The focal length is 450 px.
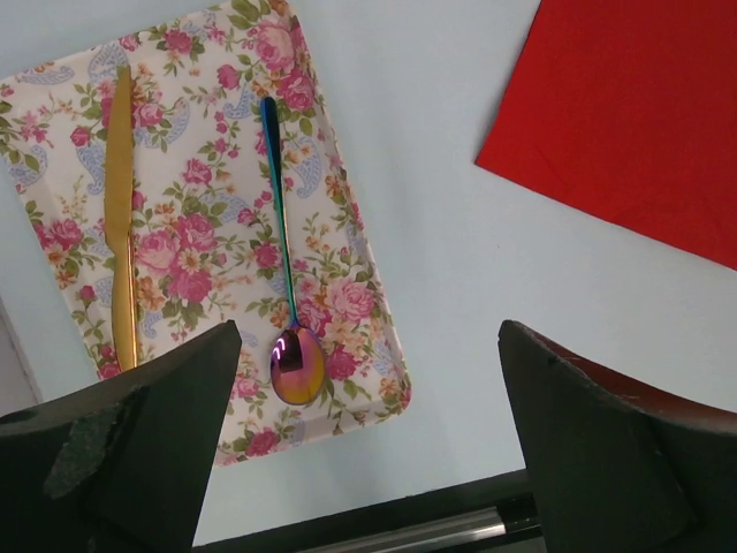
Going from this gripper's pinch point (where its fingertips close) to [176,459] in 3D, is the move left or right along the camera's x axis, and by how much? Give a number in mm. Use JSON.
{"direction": "left", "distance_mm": 43}

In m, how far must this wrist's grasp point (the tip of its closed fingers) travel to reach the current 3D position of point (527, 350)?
0.052

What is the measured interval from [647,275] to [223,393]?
0.308 meters

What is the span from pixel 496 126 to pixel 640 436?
0.266 m

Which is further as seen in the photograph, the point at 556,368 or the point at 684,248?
the point at 684,248

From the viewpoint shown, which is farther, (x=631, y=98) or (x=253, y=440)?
(x=253, y=440)

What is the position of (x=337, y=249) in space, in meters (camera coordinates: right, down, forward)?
(-0.024, -0.022, 0.317)

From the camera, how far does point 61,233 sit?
0.312m

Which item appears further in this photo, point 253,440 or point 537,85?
point 253,440

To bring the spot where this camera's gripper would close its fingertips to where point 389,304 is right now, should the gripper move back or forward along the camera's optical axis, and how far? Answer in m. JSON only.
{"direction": "forward", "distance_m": 0.176}

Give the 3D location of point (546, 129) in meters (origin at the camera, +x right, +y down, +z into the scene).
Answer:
(0.117, -0.102, 0.302)

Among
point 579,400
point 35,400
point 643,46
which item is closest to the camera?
point 579,400

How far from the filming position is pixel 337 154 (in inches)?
11.59

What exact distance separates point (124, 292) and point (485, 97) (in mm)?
285

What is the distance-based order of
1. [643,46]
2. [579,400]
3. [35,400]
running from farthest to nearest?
[35,400]
[643,46]
[579,400]

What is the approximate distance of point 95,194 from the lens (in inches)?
12.20

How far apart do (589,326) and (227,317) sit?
0.264m

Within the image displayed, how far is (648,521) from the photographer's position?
0.071 metres

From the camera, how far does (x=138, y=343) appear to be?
328 millimetres

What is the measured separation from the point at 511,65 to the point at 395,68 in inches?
3.05

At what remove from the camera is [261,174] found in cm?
30.7

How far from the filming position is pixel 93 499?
73mm

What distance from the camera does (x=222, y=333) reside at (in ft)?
0.445

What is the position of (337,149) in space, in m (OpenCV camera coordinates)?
(-0.023, -0.085, 0.294)

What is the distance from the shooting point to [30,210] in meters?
0.299

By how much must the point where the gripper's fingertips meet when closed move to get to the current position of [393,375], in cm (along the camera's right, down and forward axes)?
(1.7, 5.2, 18.2)

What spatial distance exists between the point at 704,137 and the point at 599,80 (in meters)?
0.083
